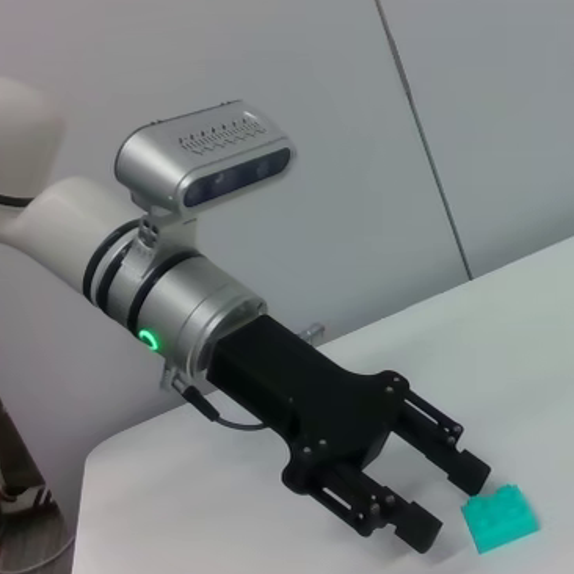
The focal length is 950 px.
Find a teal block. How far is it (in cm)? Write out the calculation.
Pixel: (501, 521)
Edges: (468, 529), (529, 504)
Size in the image = sqrt((529 - 468)**2 + (529 - 504)**2) = 66 px
Physical size ~ 3.3 cm
Depth = focal length * physical size / size in the image = 950 * 3.3 / 66 = 47.5 cm
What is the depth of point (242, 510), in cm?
59.2
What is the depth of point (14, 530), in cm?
264.6
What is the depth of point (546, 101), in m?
0.852
